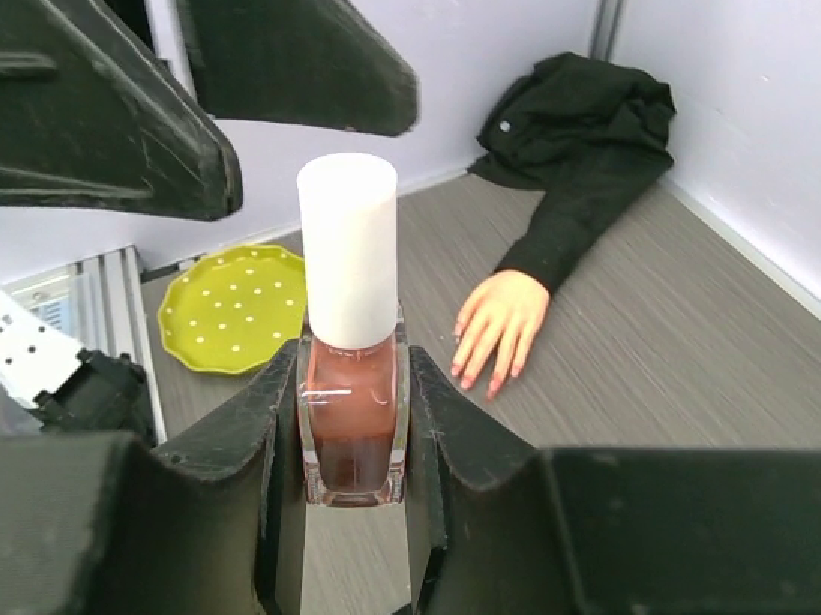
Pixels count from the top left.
The longest side of the white cap is approximately 0.034 m.
In reality, the white cap is 0.015 m wide.
From the lens, the polish bottle is about 0.105 m away.
The white cap sits 0.093 m from the camera.
